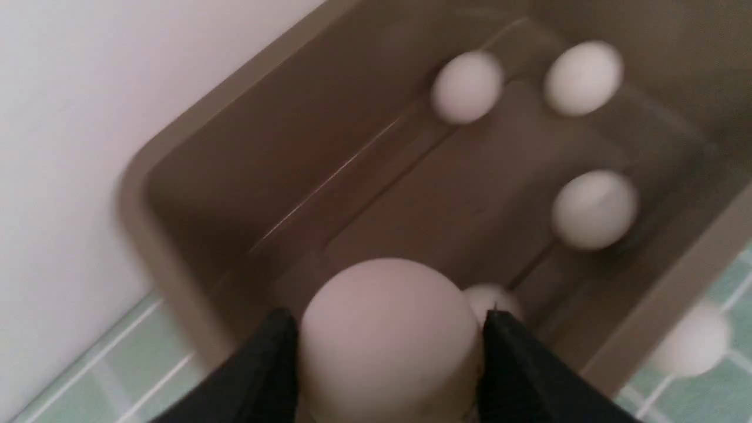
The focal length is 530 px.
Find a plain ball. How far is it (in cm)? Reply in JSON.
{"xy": [466, 93], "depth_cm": 33.3}
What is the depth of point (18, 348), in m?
0.286
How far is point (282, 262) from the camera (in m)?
0.322
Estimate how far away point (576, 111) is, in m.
0.328
